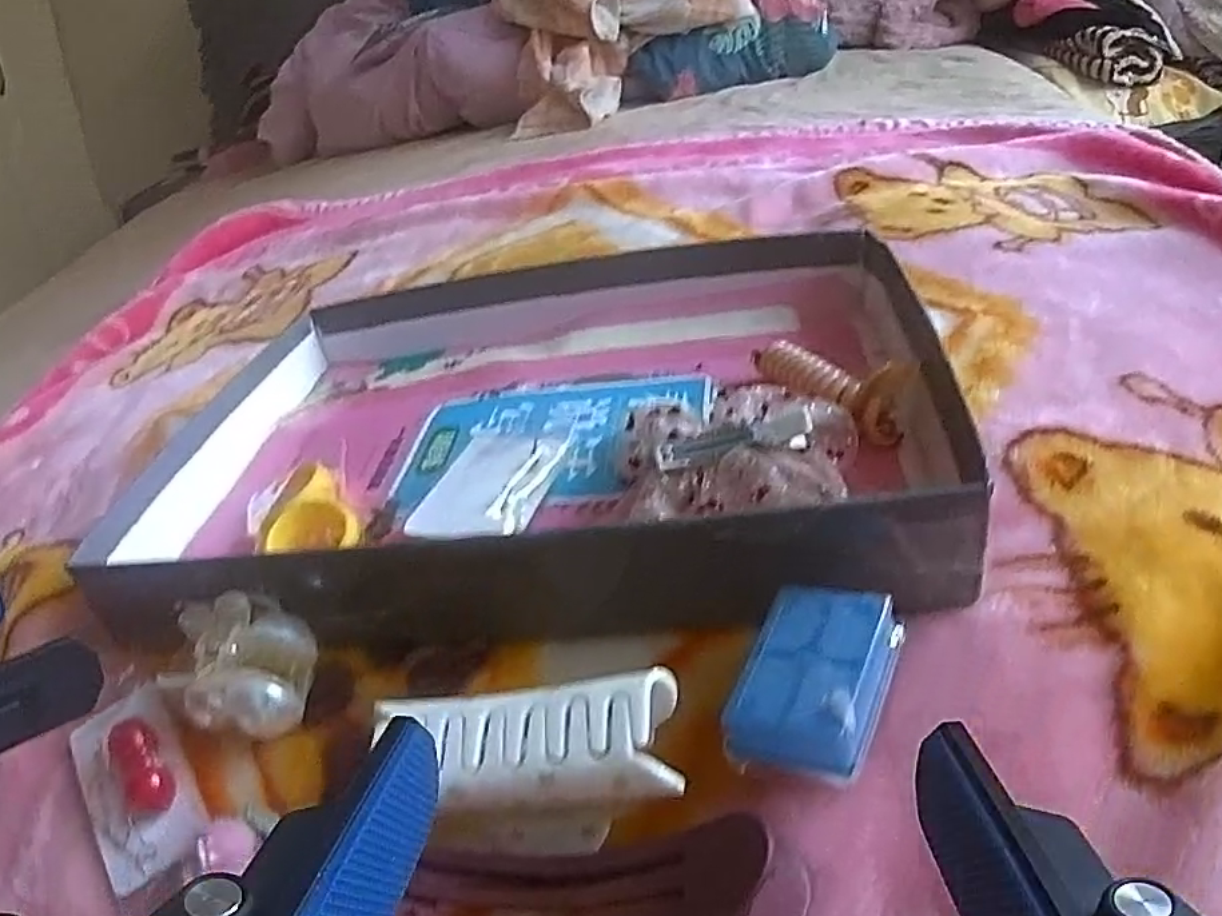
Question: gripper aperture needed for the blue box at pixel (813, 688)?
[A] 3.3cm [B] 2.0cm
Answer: A

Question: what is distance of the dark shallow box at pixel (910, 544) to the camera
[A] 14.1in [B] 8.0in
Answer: B

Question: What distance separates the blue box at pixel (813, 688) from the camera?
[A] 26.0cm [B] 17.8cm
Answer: B

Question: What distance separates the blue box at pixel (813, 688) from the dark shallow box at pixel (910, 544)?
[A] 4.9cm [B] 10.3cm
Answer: A

